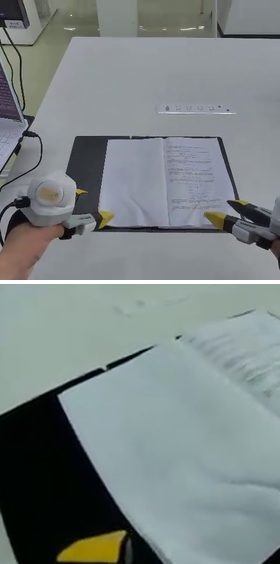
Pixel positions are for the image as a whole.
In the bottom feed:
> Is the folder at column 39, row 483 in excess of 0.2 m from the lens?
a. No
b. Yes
b
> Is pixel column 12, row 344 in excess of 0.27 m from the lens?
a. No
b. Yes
b
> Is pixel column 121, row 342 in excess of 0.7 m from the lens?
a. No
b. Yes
a
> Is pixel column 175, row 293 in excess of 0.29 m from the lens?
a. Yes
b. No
a
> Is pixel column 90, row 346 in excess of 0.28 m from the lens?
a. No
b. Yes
b
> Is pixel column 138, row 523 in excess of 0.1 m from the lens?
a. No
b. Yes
b
